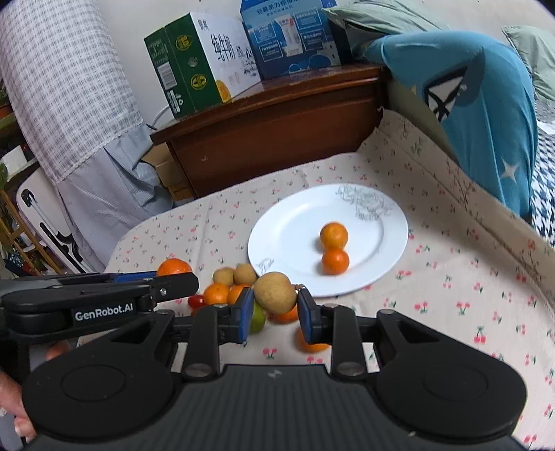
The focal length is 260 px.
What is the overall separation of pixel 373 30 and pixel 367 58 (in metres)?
0.072

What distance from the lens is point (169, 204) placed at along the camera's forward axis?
0.760 m

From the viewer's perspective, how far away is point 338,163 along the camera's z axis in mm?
461

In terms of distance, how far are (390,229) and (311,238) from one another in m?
0.102

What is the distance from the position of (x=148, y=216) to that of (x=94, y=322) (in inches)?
26.14

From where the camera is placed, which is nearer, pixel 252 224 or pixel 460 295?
pixel 460 295

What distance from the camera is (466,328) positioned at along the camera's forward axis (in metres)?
0.176

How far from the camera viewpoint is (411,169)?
13.45 inches

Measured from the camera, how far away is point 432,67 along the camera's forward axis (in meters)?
0.216

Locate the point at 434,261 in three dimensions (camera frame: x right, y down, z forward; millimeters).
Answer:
(175, 31, 243)

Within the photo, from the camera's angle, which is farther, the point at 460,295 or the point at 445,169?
the point at 445,169

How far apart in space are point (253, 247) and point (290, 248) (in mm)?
48

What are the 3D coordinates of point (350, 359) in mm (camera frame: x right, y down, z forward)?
(20, 34, 61)

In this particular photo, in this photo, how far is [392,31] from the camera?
357 mm

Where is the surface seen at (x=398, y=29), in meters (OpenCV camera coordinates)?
(0.249, -0.408, 0.351)

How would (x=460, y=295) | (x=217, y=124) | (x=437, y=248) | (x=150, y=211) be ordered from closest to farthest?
(x=460, y=295), (x=437, y=248), (x=217, y=124), (x=150, y=211)

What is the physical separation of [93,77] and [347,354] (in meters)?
0.839

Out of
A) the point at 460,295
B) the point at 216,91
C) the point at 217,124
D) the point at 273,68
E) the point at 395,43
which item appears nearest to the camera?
the point at 460,295

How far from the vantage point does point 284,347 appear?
0.230 metres

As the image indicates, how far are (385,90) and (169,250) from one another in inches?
19.40

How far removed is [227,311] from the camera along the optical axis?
10.9 centimetres

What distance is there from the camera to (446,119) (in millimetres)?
225

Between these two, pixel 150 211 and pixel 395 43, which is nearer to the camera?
pixel 395 43
